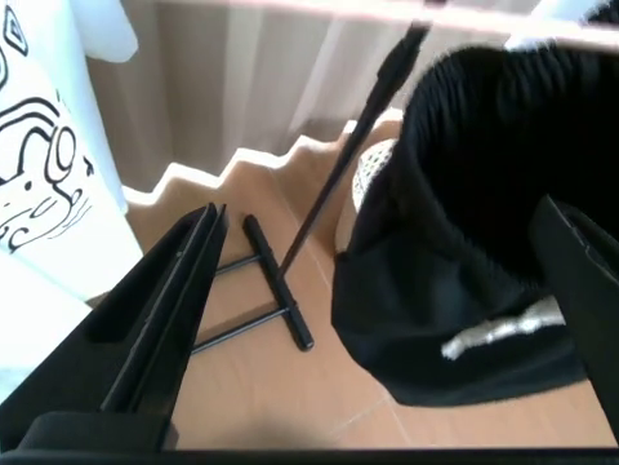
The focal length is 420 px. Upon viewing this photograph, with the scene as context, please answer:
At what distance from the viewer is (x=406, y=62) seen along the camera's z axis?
0.43 metres

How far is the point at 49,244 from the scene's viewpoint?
468 millimetres

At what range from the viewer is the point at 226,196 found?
1194mm

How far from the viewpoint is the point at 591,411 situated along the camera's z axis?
1268 millimetres
